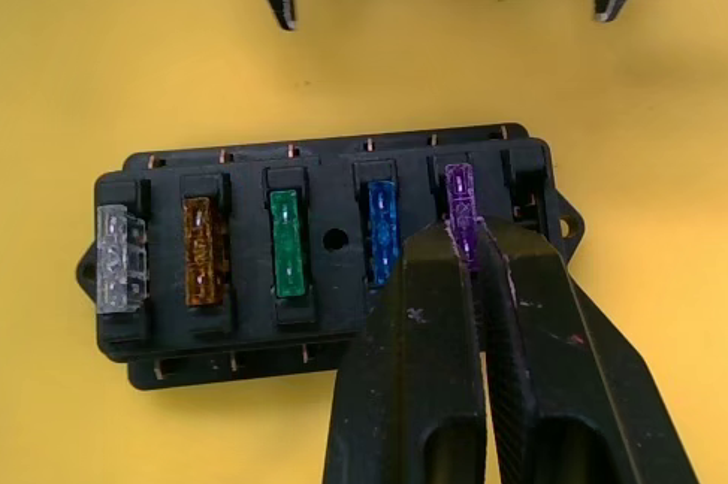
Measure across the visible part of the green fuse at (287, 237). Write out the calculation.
Actual span ≈ 2.1 cm
Edge pixels: (284, 190), (291, 296)
Span in pixels = √((291 − 284)² + (296 − 190)²) = 106 px
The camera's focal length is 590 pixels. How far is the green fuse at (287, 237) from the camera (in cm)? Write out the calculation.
Distance = focal length × actual span ÷ span in pixels = 590 × 2.1 ÷ 106 = 11.7 cm
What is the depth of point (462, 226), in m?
0.106
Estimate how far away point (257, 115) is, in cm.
14.6
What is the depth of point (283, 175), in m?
0.120
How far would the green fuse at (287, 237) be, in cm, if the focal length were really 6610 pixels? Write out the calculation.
Distance = focal length × actual span ÷ span in pixels = 6610 × 2.1 ÷ 106 = 131.0 cm
